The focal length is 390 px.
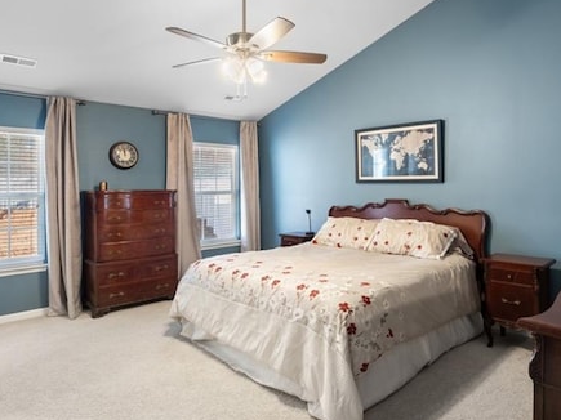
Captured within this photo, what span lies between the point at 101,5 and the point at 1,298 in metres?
3.19

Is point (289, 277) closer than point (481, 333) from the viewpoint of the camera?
Yes

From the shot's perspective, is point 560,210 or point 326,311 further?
point 560,210

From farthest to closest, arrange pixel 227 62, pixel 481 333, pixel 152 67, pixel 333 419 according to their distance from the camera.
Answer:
1. pixel 152 67
2. pixel 481 333
3. pixel 227 62
4. pixel 333 419

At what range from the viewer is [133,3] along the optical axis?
123 inches

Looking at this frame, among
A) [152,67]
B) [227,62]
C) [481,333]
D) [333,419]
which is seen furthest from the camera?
[152,67]

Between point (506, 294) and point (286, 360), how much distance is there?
1.93 m

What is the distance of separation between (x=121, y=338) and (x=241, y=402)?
1707 millimetres

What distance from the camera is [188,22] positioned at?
3.45 meters

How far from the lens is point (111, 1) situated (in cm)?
308

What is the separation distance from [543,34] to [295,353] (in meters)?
3.29

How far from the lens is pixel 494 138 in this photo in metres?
3.55

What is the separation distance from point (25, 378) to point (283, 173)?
3.84 m

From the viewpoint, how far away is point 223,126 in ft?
19.4

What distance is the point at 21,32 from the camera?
327 centimetres

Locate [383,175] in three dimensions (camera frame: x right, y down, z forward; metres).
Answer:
(1.20, -0.40, 4.45)

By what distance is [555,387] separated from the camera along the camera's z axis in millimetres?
1394

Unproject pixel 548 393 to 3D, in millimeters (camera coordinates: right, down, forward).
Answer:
(978, 667, 1409)

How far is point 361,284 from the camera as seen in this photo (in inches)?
103

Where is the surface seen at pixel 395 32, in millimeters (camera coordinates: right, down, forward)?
(1287, -1982, 4226)

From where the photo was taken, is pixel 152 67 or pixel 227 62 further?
pixel 152 67

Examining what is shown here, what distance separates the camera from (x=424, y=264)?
10.5 ft

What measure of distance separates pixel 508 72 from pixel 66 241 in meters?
4.83
